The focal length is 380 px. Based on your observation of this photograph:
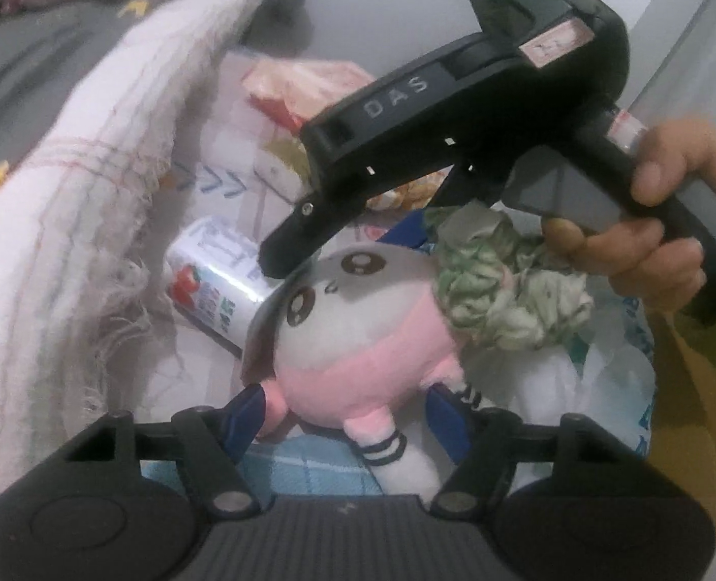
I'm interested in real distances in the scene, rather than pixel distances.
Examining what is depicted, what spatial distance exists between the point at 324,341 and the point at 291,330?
1.8cm

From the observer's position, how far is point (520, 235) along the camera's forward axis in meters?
0.155

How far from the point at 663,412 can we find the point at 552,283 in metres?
0.178

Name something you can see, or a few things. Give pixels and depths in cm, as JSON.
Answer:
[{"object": "pink plush", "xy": [368, 328], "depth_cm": 14.8}]

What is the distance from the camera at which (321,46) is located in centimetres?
156.7

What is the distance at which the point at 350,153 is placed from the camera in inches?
4.13

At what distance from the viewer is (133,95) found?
7.64 inches

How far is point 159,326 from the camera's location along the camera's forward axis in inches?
7.18

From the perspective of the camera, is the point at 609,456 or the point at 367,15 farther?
the point at 367,15

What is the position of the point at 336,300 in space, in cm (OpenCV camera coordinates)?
(-0.9, 0.4, 15.6)

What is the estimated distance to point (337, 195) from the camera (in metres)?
0.135

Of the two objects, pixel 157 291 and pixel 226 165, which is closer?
pixel 157 291

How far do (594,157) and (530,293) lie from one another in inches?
2.35

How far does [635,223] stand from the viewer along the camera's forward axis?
114mm

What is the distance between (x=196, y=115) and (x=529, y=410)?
14.10 inches

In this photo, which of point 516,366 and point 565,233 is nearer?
point 565,233

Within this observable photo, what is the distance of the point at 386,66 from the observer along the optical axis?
168.5 cm

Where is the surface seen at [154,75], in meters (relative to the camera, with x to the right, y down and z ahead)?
(-0.150, -0.162, 0.219)
